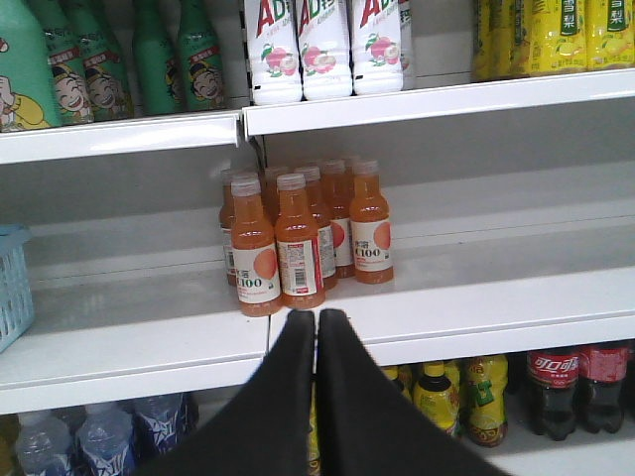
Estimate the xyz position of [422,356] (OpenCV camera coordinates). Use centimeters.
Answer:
(13.5, 16.7, 61.8)

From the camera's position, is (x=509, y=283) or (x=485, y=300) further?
(x=509, y=283)

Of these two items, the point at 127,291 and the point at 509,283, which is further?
the point at 127,291

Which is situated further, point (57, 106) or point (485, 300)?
point (485, 300)

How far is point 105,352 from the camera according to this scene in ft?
2.152

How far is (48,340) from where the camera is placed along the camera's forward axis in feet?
2.315

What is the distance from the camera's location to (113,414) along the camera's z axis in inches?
28.08

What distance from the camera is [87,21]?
684 millimetres

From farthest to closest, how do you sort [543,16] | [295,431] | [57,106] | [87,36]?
1. [87,36]
2. [543,16]
3. [57,106]
4. [295,431]

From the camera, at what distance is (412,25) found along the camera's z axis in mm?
835

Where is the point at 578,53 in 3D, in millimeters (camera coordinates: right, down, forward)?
(332, -215, 620)

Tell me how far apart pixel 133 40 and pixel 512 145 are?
0.677 m

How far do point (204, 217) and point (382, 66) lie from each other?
0.456 meters

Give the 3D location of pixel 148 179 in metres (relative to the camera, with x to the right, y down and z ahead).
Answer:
(-0.298, -0.079, 0.886)

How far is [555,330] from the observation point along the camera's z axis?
0.626m

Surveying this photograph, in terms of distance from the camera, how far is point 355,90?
62.4 centimetres

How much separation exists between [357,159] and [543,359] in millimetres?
449

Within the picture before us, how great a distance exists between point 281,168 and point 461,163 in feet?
1.133

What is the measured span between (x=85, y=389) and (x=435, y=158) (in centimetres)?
66.9

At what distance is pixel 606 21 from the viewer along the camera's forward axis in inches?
24.09

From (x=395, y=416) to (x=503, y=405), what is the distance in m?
0.852

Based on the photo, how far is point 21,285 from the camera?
0.720m

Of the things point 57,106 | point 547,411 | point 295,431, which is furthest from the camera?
point 547,411
